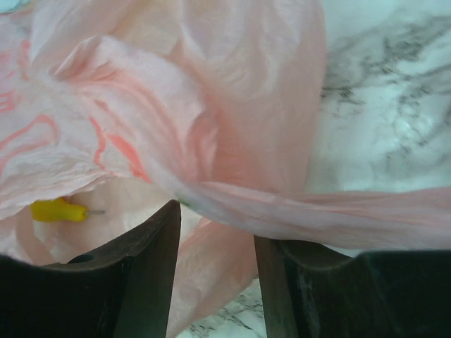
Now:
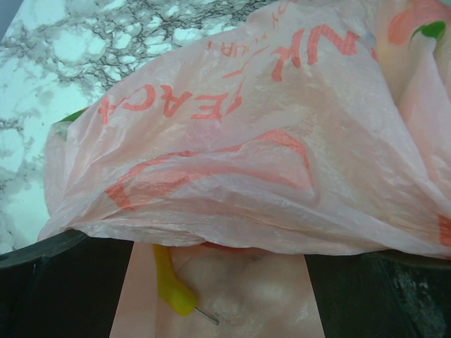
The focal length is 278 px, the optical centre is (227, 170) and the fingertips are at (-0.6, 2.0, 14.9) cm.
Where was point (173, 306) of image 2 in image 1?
[71, 220]
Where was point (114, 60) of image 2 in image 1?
out of view
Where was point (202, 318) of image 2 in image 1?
[93, 216]
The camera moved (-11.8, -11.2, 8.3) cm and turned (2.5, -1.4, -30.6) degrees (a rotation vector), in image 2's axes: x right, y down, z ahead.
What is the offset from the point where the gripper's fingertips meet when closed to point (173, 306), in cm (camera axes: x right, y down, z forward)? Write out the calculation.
Match in image 1: (71, 220)
Lens distortion: small
Without the rotation = (71, 220) rotated by (-2.5, 1.4, 30.6) degrees = (72, 147)
Disparity in y = 147 − 306 = -159 px
Pixels from centre = 147 − 170 = -23 px
Depth = (focal length × move down − pixels from centre × move ahead) / disparity = (278 × (-11.2) − (-23) × 8.3) / (-159) = (-3113.6 − (-190.9)) / (-159) = -2922.7 / (-159) = 18.4 cm
Right of the camera = (x − centre x) × depth / focal length = (173 − 227) × 18.4 / 278 = -3.6 cm
Down from the camera = (y − centre y) × depth / focal length = (306 − 170) × 18.4 / 278 = 9.0 cm
From the fingertips = (right, down, depth) − fingertips = (-3.6, 9.0, 18.4) − (-0.6, 2.0, 14.9) = (-3.0, 7.0, 3.5) cm
Between the fingers? no
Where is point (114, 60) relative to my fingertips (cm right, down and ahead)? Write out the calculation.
Match in image 1: out of view, so can't triangulate
Depth ≈ 31.2 cm
Right of the camera ≈ -12.8 cm
Down from the camera ≈ -12.5 cm
From the fingertips = (right, down, depth) − fingertips = (-12.8, -12.5, 31.2) − (-0.6, 2.0, 14.9) = (-12.2, -14.5, 16.3) cm
Between the fingers? no
